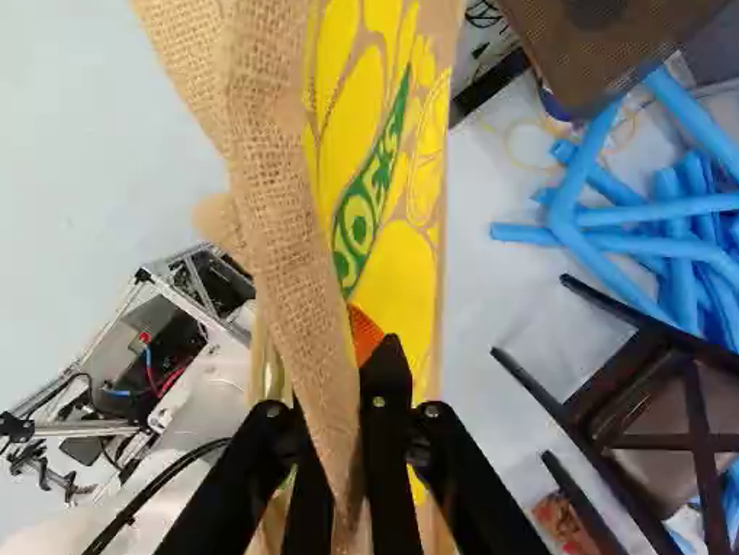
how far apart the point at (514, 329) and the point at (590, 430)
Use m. 0.45
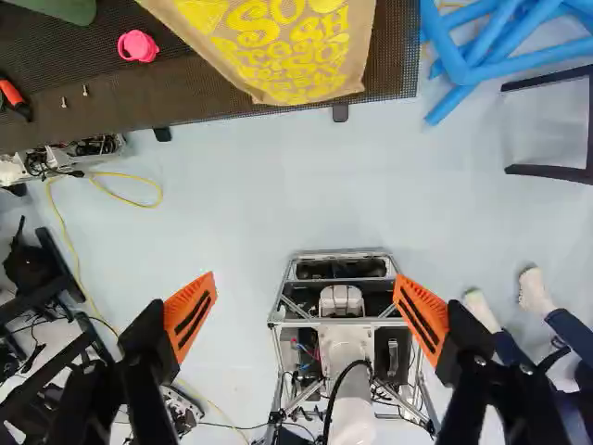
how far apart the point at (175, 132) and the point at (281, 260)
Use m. 0.87
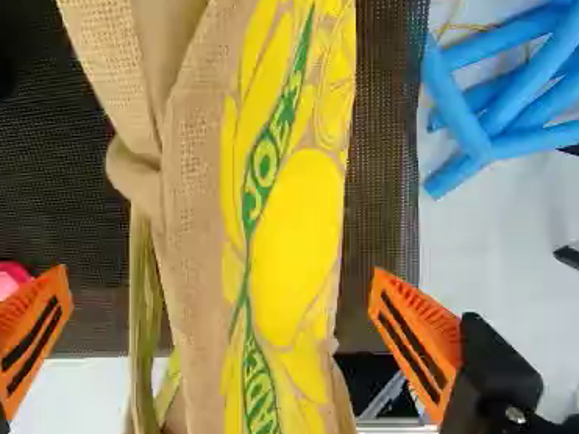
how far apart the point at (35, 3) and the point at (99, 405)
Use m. 1.50
